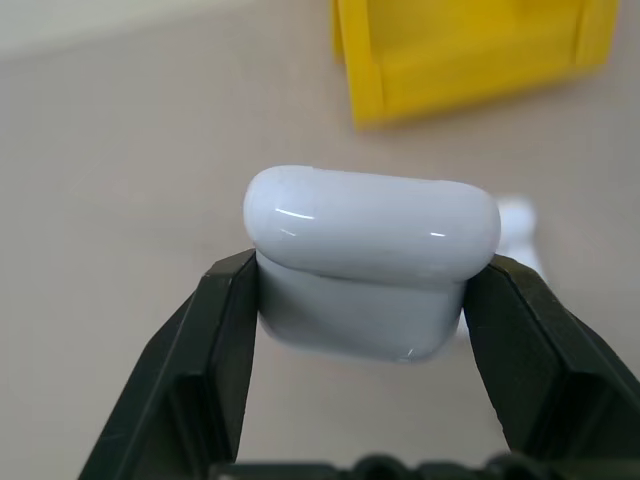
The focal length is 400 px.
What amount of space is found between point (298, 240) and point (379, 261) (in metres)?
0.02

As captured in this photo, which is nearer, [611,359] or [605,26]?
[611,359]

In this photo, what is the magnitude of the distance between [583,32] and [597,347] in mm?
174

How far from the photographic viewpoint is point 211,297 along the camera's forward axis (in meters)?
0.07

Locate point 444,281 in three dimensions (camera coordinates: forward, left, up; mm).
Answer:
(80, -25, -8)

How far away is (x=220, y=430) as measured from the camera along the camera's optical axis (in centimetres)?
6.6

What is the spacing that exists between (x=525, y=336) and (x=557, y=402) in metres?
0.01

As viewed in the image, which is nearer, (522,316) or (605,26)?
(522,316)

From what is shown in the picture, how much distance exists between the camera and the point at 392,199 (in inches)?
3.07

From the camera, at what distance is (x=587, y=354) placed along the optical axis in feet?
0.20

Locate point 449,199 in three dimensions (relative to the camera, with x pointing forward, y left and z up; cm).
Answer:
(7.8, -2.6, 0.9)

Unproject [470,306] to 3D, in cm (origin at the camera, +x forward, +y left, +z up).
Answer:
(9.0, -3.4, -1.5)

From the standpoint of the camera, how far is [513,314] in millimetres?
72

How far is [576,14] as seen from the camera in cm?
17.5

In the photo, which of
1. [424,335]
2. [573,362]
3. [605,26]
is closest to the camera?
[573,362]

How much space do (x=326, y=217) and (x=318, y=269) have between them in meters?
0.01

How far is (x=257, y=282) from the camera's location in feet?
0.30

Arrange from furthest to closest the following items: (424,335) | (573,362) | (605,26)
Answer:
(605,26), (424,335), (573,362)

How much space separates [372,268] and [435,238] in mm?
13

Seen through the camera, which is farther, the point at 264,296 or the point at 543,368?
the point at 264,296

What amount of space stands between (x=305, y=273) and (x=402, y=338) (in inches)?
1.07

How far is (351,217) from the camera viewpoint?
0.08 m

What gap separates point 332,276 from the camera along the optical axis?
0.270ft
